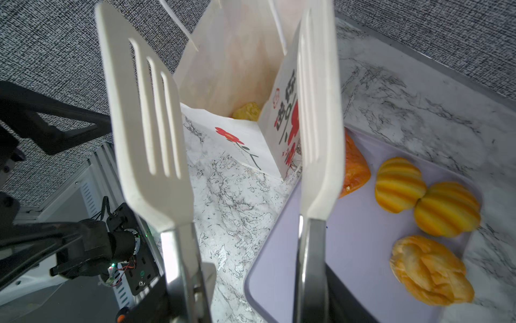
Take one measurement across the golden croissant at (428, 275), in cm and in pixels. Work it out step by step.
True size ≈ 7.9 cm
Edge pixels: (411, 294), (452, 252)
Size in pixels = √((452 − 411)² + (294 − 252)²) = 59 px
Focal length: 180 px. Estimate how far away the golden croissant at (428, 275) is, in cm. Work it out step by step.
Depth = focal length × true size / size in pixels = 180 × 7.9 / 59 = 24.1 cm
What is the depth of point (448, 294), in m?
0.249
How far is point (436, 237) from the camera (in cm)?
29.3
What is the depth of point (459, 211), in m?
0.265
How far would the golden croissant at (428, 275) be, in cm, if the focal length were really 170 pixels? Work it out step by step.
Depth = focal length × true size / size in pixels = 170 × 7.9 / 59 = 22.8 cm
